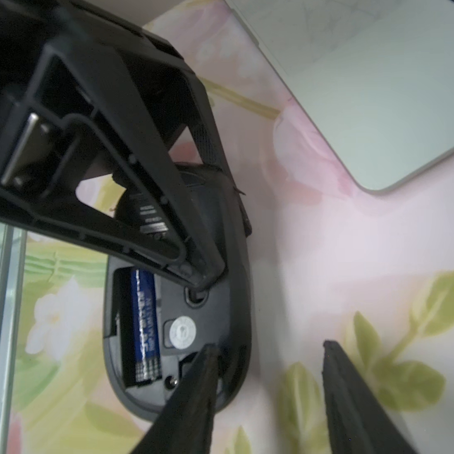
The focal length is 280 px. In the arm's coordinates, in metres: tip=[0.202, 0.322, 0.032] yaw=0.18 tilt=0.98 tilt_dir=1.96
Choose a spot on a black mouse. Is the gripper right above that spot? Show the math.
Black mouse: at (230, 315)
Where the gripper would land: (286, 358)
Offset right in the image ≈ -0.014 m
Offset up in the image ≈ 0.014 m
Image right, in the arm's axes = (cos(yaw), sin(yaw)) = (cos(0.18), sin(0.18)) = (0.984, 0.179)
Image up, in the arm's axes = (-sin(yaw), cos(yaw)) = (-0.179, 0.984)
Move = offset right * image right + offset up * image up = -0.014 * (0.984, 0.179) + 0.014 * (-0.179, 0.984) = (-0.016, 0.011) m
New position = tip + move = (0.202, 0.322) + (-0.016, 0.011) = (0.186, 0.333) m
Distance to move = sqrt((-0.016)^2 + 0.011^2) = 0.019 m
Lined up (within 0.02 m)? 0.019 < 0.02, so yes
